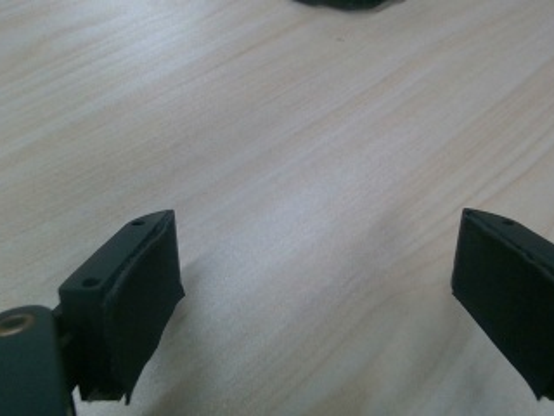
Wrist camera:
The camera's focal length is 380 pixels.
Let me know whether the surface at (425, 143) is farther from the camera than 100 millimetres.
yes
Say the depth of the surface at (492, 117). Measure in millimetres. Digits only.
156
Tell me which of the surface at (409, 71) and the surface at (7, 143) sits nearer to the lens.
surface at (7, 143)
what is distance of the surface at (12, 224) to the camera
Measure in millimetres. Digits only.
118
